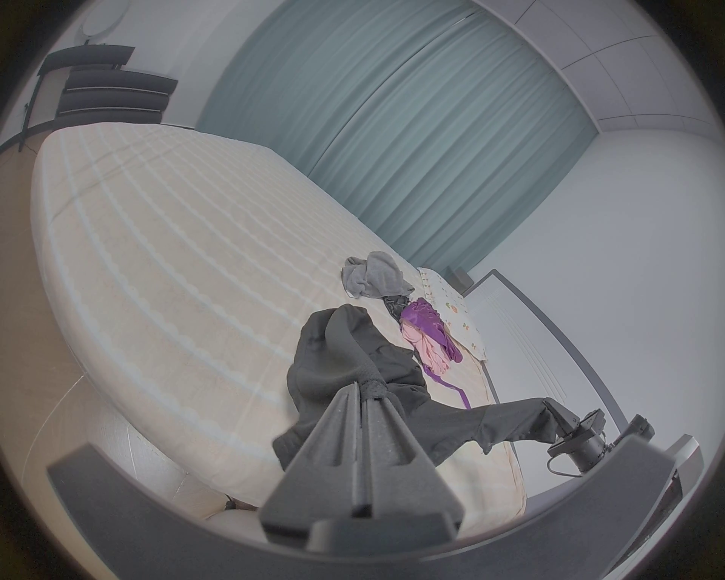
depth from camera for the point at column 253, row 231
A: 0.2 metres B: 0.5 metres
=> B
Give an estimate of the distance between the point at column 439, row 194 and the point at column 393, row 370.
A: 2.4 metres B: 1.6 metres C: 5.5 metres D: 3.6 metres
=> B
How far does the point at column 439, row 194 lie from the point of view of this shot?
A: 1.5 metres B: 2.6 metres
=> A
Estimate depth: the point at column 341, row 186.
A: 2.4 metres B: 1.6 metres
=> B
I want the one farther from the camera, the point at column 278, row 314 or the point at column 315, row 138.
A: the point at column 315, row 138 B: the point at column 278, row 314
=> A
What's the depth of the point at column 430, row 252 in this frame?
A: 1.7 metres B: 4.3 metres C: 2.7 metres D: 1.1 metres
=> A
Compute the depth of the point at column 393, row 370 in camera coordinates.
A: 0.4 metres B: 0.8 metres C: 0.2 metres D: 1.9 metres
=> A
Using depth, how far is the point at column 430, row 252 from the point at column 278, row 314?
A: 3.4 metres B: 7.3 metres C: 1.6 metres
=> C
